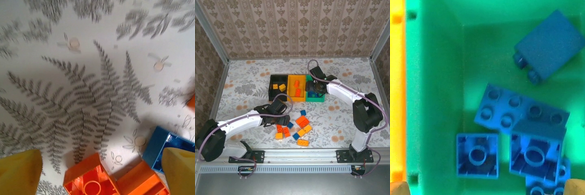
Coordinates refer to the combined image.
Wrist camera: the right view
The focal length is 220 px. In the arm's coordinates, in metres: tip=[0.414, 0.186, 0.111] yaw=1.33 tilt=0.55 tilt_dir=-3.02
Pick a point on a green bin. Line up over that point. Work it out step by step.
Green bin: at (434, 83)
Going straight down, the gripper lands at: (509, 157)
Error right in the picture ~ -0.038 m
Error up in the picture ~ 0.053 m
Picture right, in the arm's axes = (cos(yaw), sin(yaw)) = (cos(1.33), sin(1.33)) = (0.238, 0.971)
Picture up, in the arm's axes = (-sin(yaw), cos(yaw)) = (-0.971, 0.238)
Move = error right * picture right + error up * picture up = -0.038 * (0.238, 0.971) + 0.053 * (-0.971, 0.238) = (-0.061, -0.024) m
Goal = tip + move = (0.414, 0.186) + (-0.061, -0.024) = (0.353, 0.162) m
Length of the move = sqrt((-0.061)**2 + (-0.024)**2) = 0.066 m
Lined up already (within 0.02 m)? 0.066 >= 0.02, so no
